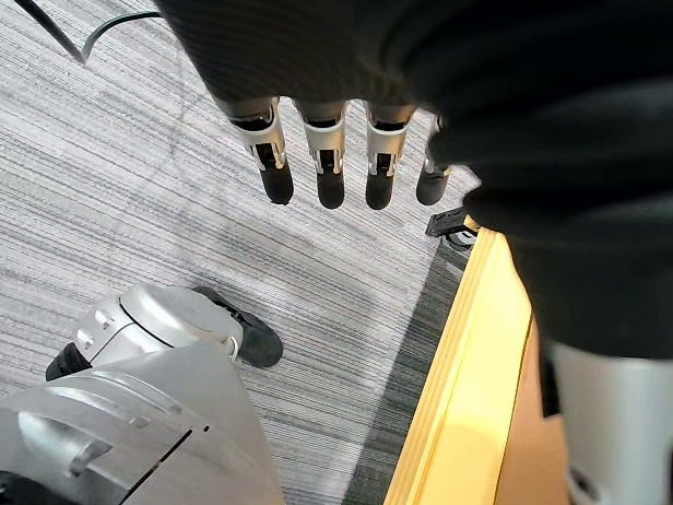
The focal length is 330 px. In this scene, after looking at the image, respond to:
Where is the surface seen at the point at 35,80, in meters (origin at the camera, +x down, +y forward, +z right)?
(-0.246, 0.496, -0.431)

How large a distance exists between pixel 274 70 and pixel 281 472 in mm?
649

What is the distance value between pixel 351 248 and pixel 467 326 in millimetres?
259

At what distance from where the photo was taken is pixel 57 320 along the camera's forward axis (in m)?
0.481

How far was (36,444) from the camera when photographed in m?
0.100

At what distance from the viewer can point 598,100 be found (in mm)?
40

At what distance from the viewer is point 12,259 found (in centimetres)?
46.9

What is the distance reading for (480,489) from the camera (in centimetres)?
47.7

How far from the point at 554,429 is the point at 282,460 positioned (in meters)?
0.432

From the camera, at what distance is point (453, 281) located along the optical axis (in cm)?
74.1

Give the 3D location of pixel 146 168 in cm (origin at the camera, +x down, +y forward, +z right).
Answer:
(-13.0, 53.7, -29.5)

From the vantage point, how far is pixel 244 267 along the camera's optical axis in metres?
0.575

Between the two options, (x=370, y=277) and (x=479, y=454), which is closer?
(x=479, y=454)

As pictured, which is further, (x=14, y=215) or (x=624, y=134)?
(x=14, y=215)

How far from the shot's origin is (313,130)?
0.512 ft

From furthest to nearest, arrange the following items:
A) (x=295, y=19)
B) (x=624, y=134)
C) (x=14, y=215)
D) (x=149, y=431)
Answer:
(x=14, y=215) → (x=149, y=431) → (x=295, y=19) → (x=624, y=134)

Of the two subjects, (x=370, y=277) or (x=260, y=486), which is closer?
(x=260, y=486)

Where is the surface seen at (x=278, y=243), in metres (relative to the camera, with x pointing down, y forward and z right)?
(-0.016, 0.601, -0.104)

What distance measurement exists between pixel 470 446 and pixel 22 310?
66.1cm

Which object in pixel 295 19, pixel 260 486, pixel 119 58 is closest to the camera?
pixel 295 19

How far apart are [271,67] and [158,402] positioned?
0.131 metres

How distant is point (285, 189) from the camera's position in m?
0.190

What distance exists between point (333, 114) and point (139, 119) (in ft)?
1.755
